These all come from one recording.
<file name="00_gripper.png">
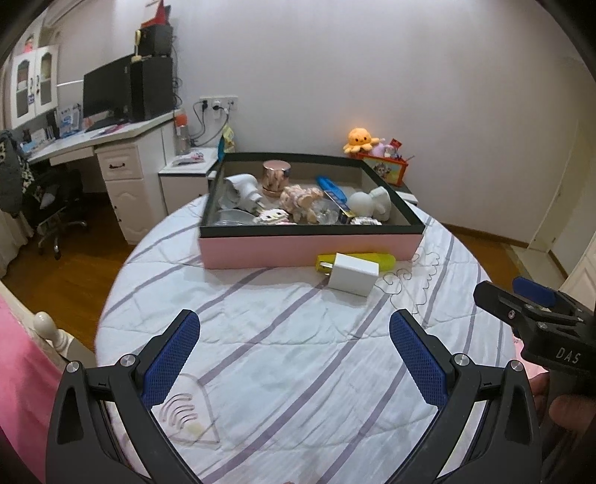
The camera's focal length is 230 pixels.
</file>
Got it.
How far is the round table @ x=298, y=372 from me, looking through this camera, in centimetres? The estimated depth of the round table @ x=298, y=372 from the camera is 17.4 centimeters.
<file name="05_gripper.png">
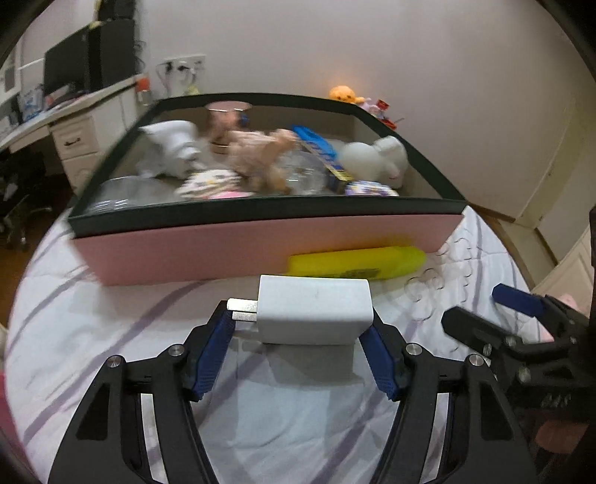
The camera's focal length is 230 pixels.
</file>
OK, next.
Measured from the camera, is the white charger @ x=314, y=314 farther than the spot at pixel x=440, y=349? No.
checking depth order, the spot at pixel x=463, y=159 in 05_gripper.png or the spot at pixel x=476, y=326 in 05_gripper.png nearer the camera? When the spot at pixel x=463, y=159 in 05_gripper.png and the spot at pixel x=476, y=326 in 05_gripper.png are compared by distance to the camera, the closer is the spot at pixel x=476, y=326 in 05_gripper.png.
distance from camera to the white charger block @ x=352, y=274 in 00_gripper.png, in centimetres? The white charger block @ x=352, y=274 in 00_gripper.png sits 23.5 centimeters from the camera.
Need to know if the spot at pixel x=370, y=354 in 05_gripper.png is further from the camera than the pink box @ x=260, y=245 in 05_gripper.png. No.
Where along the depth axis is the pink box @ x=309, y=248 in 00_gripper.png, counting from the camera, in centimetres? The pink box @ x=309, y=248 in 00_gripper.png is at a depth of 25.4 centimeters.
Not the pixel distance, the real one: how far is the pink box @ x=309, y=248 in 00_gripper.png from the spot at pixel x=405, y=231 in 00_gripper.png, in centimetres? The pink box @ x=309, y=248 in 00_gripper.png and the spot at pixel x=405, y=231 in 00_gripper.png are 12.4 centimeters apart.
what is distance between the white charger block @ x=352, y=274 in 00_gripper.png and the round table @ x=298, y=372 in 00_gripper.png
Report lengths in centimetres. The direct distance between the white charger block @ x=352, y=274 in 00_gripper.png and the round table @ x=298, y=372 in 00_gripper.png works out to 11.5 centimeters.
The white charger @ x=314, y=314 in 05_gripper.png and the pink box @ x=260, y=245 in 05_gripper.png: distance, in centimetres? A straight line from the white charger @ x=314, y=314 in 05_gripper.png to the pink box @ x=260, y=245 in 05_gripper.png would be 4.8 centimeters long.
